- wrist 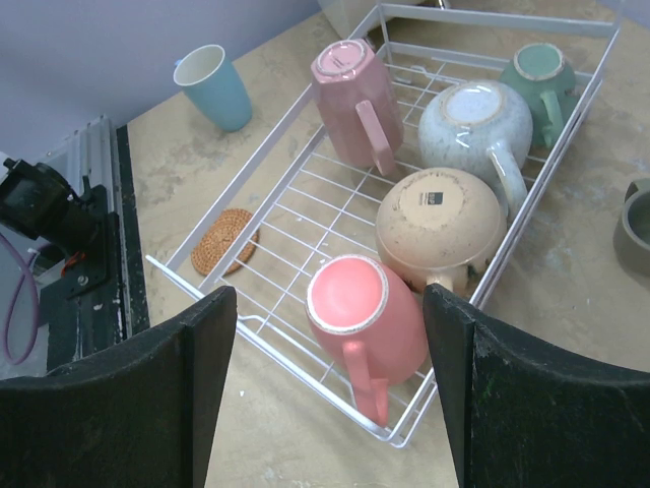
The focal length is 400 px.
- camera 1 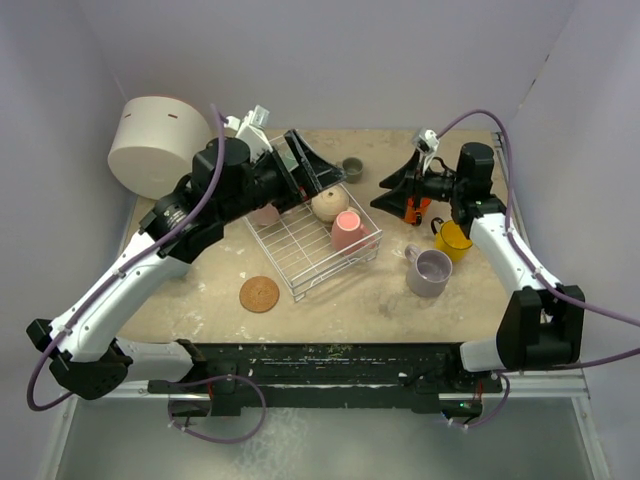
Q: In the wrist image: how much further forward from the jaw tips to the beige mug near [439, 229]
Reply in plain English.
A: 10.3 cm along the approach axis.
